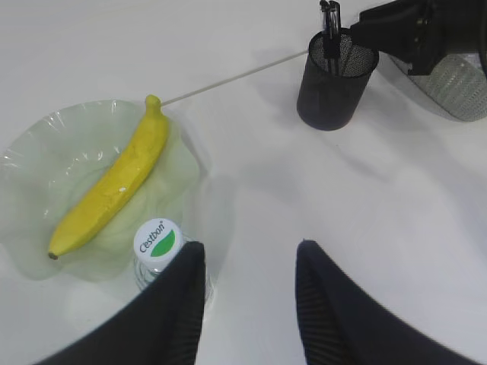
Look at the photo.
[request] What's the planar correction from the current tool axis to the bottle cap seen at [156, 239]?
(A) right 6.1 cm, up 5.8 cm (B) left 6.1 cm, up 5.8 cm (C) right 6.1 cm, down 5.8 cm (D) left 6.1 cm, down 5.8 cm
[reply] (D) left 6.1 cm, down 5.8 cm
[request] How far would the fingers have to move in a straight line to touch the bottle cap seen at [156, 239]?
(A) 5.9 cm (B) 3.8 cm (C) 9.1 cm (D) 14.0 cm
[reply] (D) 14.0 cm
